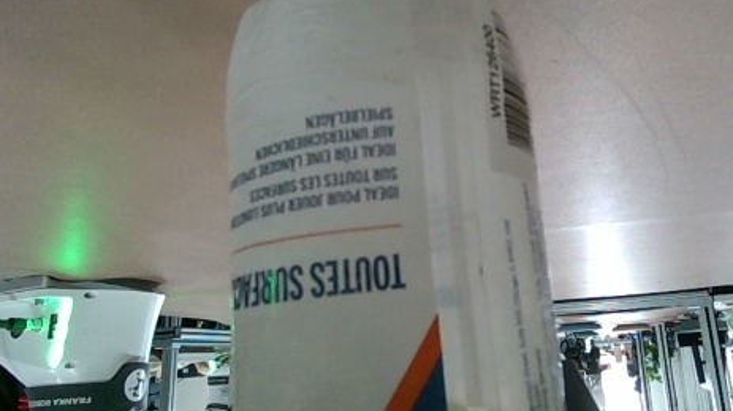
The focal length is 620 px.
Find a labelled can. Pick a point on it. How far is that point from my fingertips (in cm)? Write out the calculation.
Where the fingertips would meet: at (422, 404), depth ≈ 16.4 cm
Labelled can: at (401, 402), depth ≈ 10.5 cm
Ahead = object depth - fingertip depth = 10.5 - 16.4 = -5.9 cm
Right of the fingertips ≈ 0.0 cm
Down from the fingertips ≈ -2.3 cm
Straight-line distance = √(ahead² + right² + down²) = √((-5.9)² + 0.0² + (-2.3)²) = 6.3 cm
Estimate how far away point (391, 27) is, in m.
0.123
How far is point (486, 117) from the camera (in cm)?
12.5
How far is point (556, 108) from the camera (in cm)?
29.7
